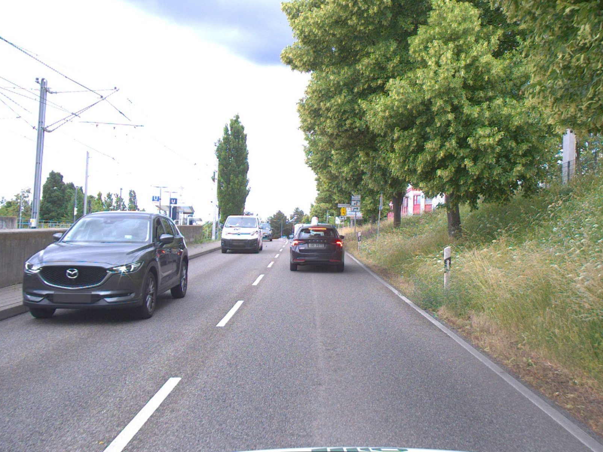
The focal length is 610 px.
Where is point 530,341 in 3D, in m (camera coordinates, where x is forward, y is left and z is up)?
(7.88, -3.00, -1.45)

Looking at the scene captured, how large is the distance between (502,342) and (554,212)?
28.6 feet

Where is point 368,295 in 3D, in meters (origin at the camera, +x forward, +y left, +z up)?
(13.25, -1.46, -1.44)

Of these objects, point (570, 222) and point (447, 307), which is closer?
point (447, 307)

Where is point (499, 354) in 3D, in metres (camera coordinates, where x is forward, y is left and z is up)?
(7.11, -2.35, -1.45)

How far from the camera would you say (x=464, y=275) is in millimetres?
10858

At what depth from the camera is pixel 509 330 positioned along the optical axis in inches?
338

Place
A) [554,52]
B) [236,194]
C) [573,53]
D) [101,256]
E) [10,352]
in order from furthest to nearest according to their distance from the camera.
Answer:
[236,194]
[101,256]
[10,352]
[554,52]
[573,53]

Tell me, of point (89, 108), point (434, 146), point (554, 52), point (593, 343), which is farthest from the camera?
point (89, 108)

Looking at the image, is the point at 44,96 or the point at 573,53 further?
the point at 44,96

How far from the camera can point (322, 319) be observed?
32.1 feet

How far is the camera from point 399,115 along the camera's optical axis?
16100mm

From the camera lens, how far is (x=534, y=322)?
8.15m

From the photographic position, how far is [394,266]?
21.0 meters

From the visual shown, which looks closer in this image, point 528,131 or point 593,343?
point 593,343

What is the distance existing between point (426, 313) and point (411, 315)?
15.2 inches

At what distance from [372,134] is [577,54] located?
41.9ft

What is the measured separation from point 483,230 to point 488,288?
376 inches

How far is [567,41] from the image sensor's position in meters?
5.44

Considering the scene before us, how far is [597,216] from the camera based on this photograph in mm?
12259

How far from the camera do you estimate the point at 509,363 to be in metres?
6.75

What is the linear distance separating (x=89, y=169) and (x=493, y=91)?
49652 mm

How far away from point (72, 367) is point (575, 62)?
5724 mm
